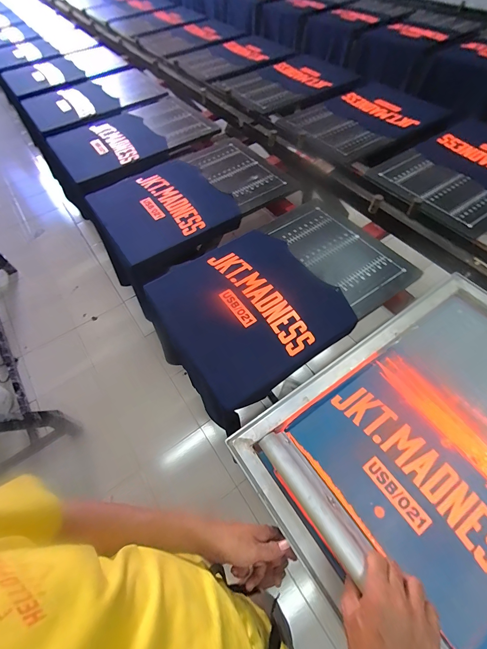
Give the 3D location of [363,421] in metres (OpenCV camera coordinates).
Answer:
(0.226, 0.183, 0.558)

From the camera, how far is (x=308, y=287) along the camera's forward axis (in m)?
0.735

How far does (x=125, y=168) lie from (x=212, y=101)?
1.722 feet

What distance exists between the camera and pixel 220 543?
16.12 inches

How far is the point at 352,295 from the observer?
28.18 inches

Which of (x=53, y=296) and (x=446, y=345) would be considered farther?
(x=53, y=296)

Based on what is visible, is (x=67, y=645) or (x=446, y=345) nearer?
(x=67, y=645)

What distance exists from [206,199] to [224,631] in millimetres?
950

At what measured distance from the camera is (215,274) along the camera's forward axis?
779 mm

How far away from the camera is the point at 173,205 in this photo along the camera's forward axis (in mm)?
916

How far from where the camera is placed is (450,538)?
0.460 metres

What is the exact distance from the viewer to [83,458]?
50.49 inches

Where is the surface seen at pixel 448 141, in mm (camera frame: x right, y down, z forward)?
(708, -633, 1023)

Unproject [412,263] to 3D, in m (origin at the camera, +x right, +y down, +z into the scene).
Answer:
(0.432, -0.157, 0.757)

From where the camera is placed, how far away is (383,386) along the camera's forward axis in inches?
23.51

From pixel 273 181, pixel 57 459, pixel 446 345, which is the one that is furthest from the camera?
pixel 57 459

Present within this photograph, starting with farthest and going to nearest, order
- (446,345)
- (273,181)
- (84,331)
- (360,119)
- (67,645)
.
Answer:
(84,331) > (360,119) > (273,181) > (446,345) > (67,645)

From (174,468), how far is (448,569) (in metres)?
1.055

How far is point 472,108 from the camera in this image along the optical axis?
1.357 metres

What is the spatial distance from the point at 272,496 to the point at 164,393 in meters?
1.021

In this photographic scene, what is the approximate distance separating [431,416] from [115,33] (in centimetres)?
239.1

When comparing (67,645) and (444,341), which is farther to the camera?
(444,341)

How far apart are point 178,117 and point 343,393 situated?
1.231 metres
